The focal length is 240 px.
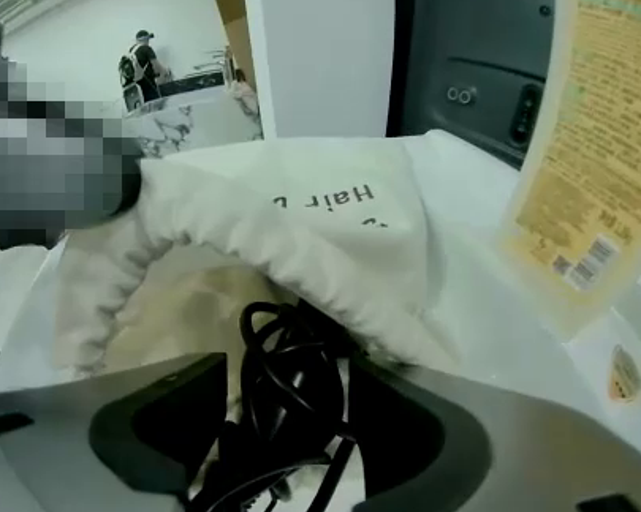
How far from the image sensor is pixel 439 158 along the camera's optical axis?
25.1cm

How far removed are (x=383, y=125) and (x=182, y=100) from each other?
0.86 meters

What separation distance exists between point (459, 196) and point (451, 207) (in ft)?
0.06

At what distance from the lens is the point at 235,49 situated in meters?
1.07

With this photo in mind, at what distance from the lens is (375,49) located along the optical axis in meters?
0.35

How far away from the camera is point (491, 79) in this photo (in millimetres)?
281

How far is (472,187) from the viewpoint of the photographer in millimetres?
212

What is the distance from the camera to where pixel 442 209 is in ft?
0.67

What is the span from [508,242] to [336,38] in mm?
405

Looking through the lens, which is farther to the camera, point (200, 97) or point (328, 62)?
point (200, 97)

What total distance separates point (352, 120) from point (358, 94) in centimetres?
5.4

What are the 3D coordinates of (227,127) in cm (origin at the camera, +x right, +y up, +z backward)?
(-26.6, 37.6, -60.5)

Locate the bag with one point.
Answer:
(295, 218)

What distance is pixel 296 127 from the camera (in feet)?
1.34

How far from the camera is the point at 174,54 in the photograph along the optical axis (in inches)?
93.31

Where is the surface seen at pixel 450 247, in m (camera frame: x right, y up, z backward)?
(0.107, 0.006, -0.188)

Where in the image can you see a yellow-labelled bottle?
[624, 75]

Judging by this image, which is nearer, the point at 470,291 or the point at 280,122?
the point at 470,291

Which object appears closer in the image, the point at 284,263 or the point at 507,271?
the point at 284,263
